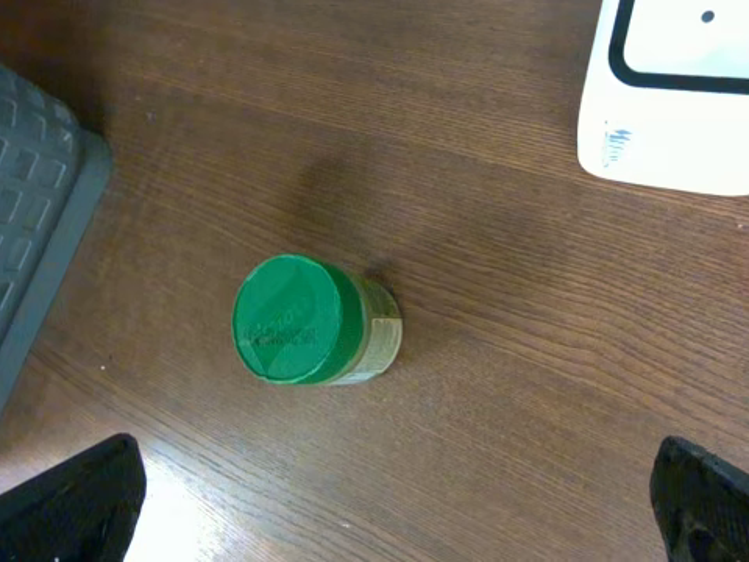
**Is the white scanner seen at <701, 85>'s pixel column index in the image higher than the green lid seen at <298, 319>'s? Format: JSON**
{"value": "yes"}

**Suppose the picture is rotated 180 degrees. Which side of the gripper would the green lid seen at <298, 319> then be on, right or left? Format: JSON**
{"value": "right"}

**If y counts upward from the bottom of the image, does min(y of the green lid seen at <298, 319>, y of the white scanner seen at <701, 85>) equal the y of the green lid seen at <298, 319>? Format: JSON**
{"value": "yes"}

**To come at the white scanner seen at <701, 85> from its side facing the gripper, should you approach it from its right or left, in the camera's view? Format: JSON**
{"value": "left"}

